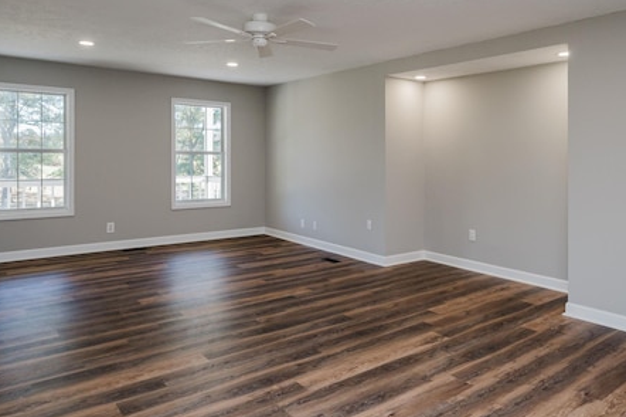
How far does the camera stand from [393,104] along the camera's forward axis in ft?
19.6

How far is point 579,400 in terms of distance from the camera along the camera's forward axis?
106 inches

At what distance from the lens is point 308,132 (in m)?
7.39

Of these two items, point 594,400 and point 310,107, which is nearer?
point 594,400

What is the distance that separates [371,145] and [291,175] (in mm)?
2071

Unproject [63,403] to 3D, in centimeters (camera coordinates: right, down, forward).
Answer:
(-135, 105, 287)

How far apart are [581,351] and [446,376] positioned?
1105 millimetres

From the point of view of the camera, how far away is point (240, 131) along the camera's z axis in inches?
326

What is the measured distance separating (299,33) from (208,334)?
2.82 meters

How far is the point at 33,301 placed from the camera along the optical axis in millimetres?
4821

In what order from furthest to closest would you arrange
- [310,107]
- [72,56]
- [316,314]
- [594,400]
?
1. [310,107]
2. [72,56]
3. [316,314]
4. [594,400]

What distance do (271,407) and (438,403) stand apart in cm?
91

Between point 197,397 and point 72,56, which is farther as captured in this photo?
point 72,56

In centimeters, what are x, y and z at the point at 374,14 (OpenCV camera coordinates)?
(51, -160, 396)

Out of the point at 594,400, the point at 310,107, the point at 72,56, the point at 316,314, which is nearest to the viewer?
the point at 594,400

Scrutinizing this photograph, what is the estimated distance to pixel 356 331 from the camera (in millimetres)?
3891

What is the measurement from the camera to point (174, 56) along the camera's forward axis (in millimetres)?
5911

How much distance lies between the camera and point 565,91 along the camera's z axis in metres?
4.70

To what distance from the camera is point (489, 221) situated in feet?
18.3

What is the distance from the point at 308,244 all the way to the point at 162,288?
2759 mm

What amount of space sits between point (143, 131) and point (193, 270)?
101 inches

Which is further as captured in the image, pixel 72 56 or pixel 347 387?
pixel 72 56

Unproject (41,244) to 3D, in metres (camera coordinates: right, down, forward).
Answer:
(-3.51, 0.46, 6.80)
